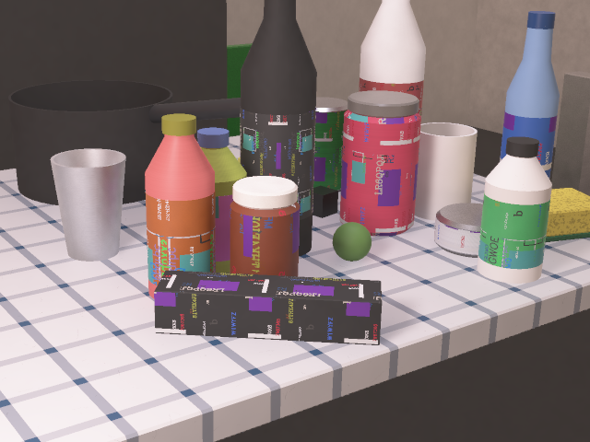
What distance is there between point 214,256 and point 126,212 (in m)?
0.262

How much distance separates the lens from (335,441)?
2228 mm

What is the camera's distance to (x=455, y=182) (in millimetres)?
1040

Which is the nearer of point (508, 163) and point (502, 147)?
point (508, 163)

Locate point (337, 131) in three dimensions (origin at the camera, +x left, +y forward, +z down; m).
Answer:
(-0.052, 1.117, -0.110)

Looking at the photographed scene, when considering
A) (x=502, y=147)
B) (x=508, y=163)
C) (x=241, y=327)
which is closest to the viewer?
(x=241, y=327)

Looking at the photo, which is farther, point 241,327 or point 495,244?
point 495,244

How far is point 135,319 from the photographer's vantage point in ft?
2.584

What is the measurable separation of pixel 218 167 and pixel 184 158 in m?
0.075

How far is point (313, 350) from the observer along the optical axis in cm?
74.2

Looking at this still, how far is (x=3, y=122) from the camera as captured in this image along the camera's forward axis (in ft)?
7.301

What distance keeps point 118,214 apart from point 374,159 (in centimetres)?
27.4

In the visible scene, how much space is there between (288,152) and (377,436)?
4.920 ft

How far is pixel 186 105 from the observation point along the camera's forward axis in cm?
104.7

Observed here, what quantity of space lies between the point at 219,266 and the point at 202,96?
171.2 cm

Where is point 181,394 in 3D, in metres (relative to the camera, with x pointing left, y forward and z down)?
(0.084, 0.670, 0.128)

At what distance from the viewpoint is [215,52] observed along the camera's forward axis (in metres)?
2.522

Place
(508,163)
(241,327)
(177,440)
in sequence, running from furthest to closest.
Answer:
(508,163) > (241,327) > (177,440)

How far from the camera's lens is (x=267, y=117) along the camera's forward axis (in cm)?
88.2

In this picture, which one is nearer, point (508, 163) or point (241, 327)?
point (241, 327)

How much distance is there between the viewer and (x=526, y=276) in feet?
2.902

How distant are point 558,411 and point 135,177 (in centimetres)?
166.6

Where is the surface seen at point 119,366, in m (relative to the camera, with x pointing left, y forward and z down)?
(0.137, 0.709, 0.113)
